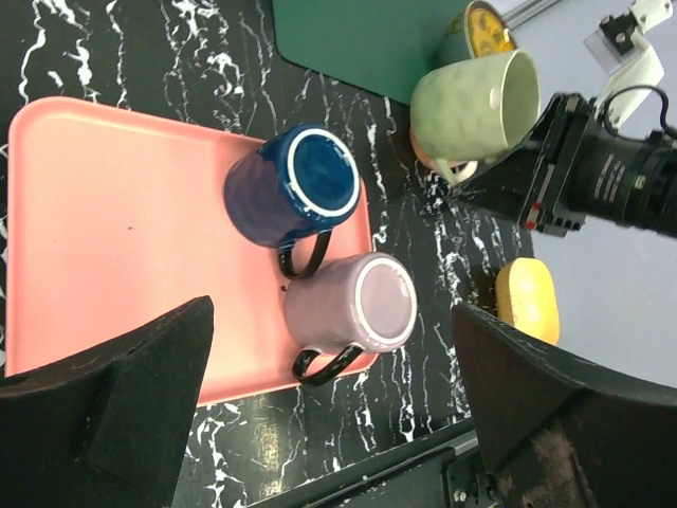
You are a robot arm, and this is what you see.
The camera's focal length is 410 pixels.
[request] To get to the blue mug at (290, 191) in this view, which way must the green mug at (476, 106) slide, left or right?
[reply] left
[request] What horizontal direction, left or right, takes the blue mug at (290, 191) to the pink tray at (123, 233) in this picture?
[reply] left
[request] is the green mug at (476, 106) too wide for a gripper opening of 20 cm? Reply YES or NO.
[reply] NO
[request] Would you say the blue mug at (290, 191) is narrower than 7 cm? Reply YES or NO.
[reply] NO
